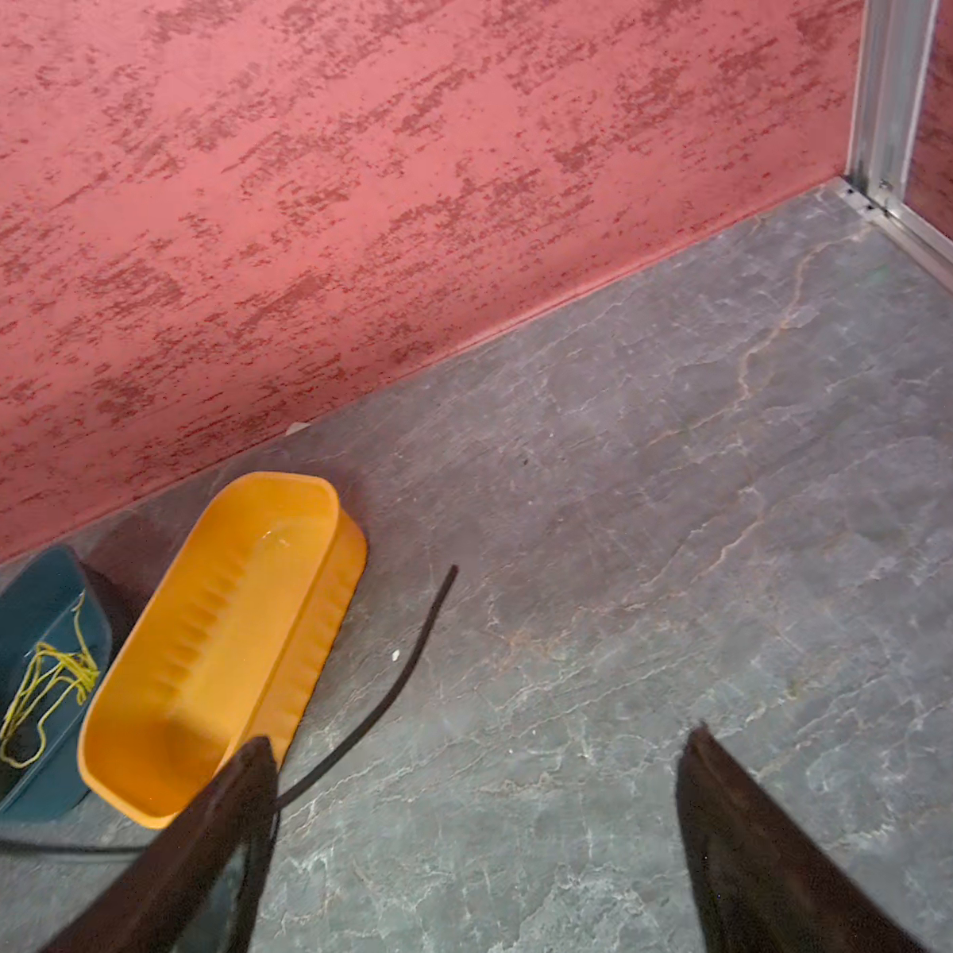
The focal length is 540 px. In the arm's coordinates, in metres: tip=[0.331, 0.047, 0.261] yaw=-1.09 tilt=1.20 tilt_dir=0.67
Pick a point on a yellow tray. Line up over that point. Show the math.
Yellow tray: at (211, 680)
Going straight down, the gripper lands at: (677, 877)
Error right in the image ≈ -0.354 m
Error up in the image ≈ 0.142 m
Image right, in the arm's axes = (cos(yaw), sin(yaw)) = (cos(-1.09), sin(-1.09)) = (0.462, -0.887)
Image up, in the arm's axes = (-sin(yaw), cos(yaw)) = (0.887, 0.462)
Move = error right × image right + error up × image up = -0.354 × (0.462, -0.887) + 0.142 × (0.887, 0.462) = (-0.038, 0.380) m
Target = tip + move = (0.331, 0.047) + (-0.038, 0.380) = (0.293, 0.427) m
Length of the move = √((-0.038)² + 0.380²) = 0.382 m
Lined up already (within 0.02 m)? 0.382 ≥ 0.02, so no
